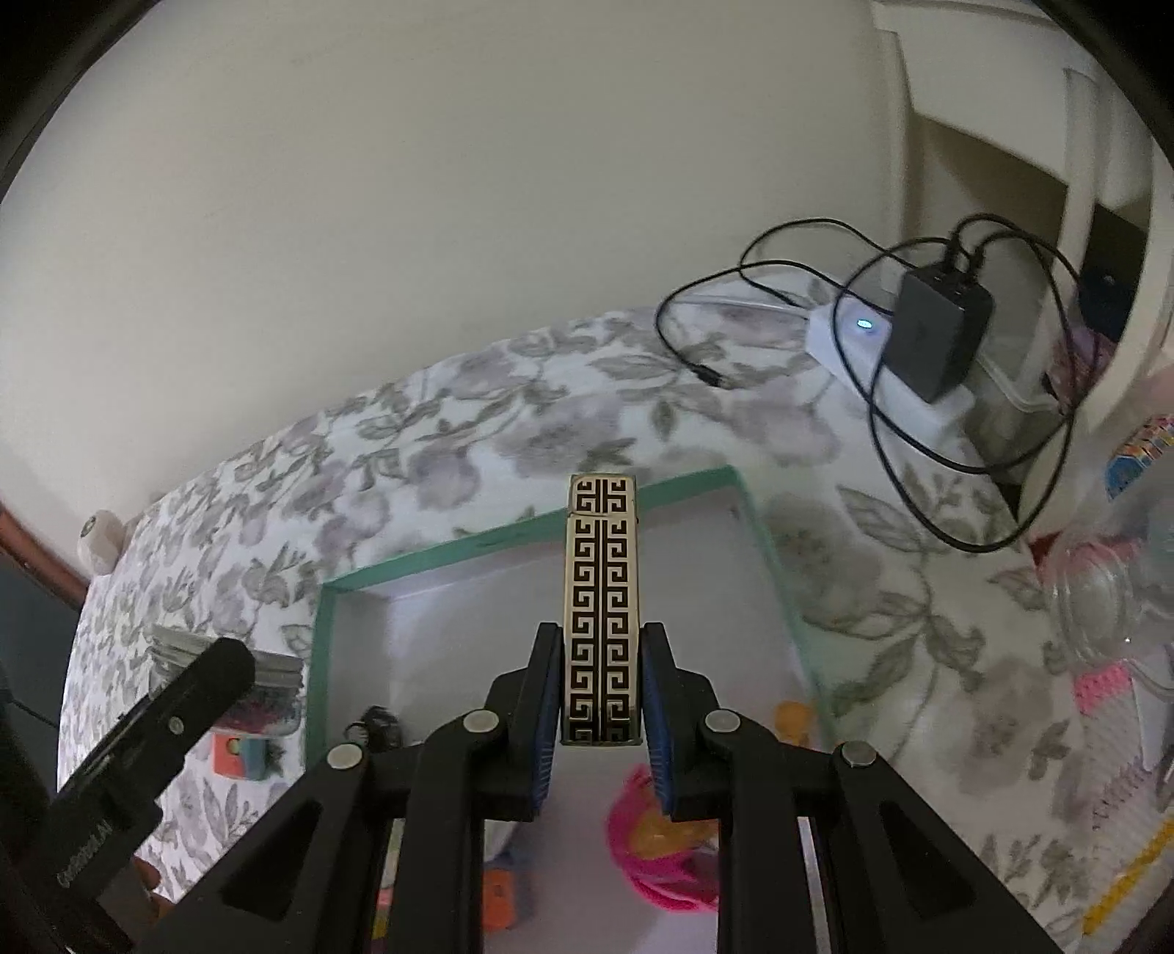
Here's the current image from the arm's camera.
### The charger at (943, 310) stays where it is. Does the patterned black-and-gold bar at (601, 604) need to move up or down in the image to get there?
up

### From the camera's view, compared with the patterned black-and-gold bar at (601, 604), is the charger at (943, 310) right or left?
right

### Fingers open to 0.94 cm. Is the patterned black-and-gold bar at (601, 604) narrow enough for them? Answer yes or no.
no

